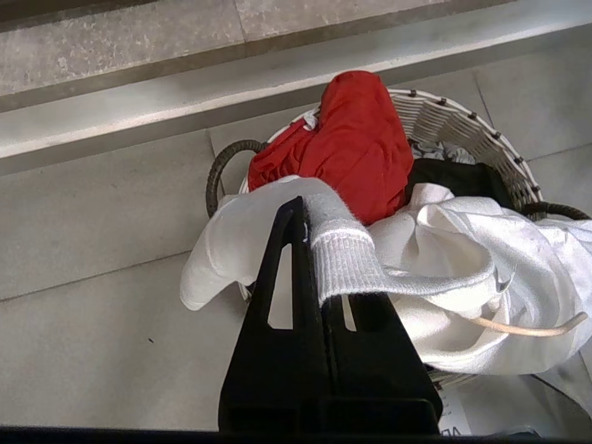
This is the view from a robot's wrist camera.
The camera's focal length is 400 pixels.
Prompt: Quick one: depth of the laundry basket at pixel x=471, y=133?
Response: 52.2cm

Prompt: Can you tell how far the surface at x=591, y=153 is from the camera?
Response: 91.2cm

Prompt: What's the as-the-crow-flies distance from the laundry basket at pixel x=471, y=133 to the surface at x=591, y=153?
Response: 57.9cm

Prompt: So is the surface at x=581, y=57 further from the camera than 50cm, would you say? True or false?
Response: true

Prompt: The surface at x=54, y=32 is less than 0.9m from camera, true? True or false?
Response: true

